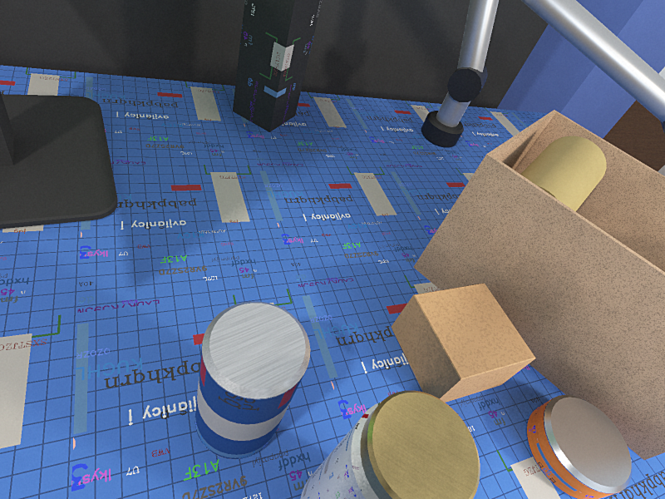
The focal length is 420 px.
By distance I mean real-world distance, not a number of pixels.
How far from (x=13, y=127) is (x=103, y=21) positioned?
12.96 inches

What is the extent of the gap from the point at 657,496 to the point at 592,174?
31.8cm

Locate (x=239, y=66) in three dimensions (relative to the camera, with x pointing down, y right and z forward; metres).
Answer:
(-0.253, -0.128, 0.579)

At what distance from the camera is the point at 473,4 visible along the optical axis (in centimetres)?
60.0

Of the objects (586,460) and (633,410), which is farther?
(633,410)

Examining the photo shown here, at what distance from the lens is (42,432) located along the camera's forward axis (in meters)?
0.299

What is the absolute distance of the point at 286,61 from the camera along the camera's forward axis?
0.550 metres

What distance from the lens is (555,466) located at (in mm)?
365

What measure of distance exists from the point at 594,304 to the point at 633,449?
0.166 m

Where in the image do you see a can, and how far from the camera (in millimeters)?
(578, 448), 368 millimeters

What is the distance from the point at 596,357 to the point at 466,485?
28.1 cm

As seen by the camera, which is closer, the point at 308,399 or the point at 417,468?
the point at 417,468

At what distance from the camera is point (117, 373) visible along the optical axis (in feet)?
1.113

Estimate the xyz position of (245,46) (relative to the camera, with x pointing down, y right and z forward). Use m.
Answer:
(-0.269, -0.115, 0.557)

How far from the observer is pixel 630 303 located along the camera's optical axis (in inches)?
14.39

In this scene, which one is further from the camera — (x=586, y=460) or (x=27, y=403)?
(x=586, y=460)

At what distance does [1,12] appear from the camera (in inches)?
25.36

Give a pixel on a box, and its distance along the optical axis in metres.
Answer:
(460, 342), 0.378 metres

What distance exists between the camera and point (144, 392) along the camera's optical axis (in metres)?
0.335
